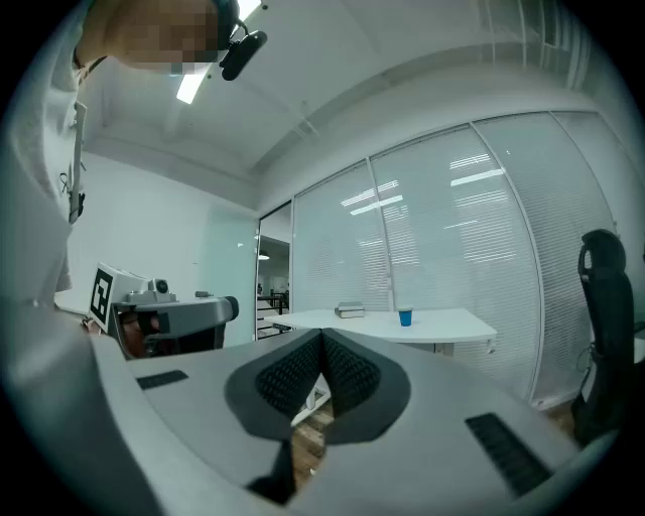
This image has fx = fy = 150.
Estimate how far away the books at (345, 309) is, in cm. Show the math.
Actual size ≈ 19.2 cm
Endpoints: (335, 309), (364, 309)
Size in pixels = 364 − 335 = 29 px
Depth = focal length × actual size ÷ size in pixels = 150 × 19.2 ÷ 29 = 99.3 cm
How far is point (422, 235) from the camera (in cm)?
101.5
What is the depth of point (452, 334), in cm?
39.1
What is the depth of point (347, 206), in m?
1.485
